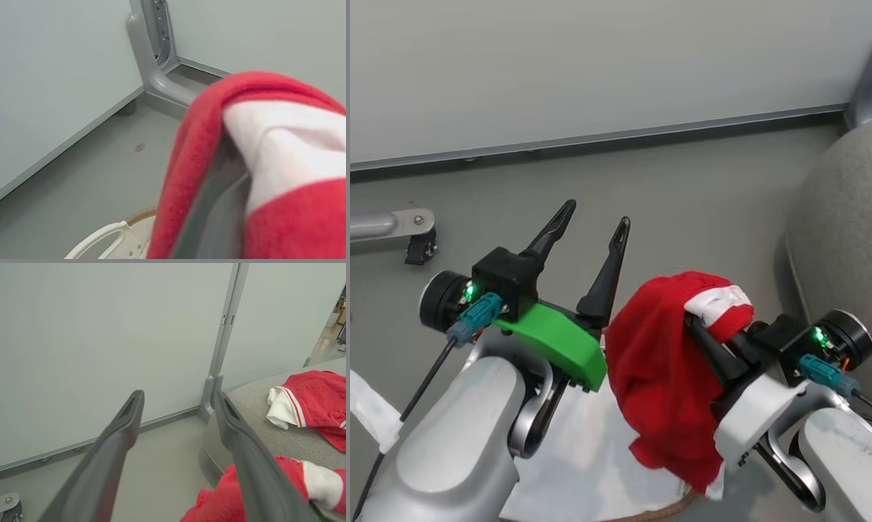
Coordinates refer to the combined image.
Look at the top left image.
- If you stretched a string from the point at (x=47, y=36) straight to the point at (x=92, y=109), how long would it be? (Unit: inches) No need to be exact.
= 7
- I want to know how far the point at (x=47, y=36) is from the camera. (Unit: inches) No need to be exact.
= 23
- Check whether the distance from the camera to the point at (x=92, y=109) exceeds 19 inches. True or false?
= true
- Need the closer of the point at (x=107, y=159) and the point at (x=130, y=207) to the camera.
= point at (x=130, y=207)
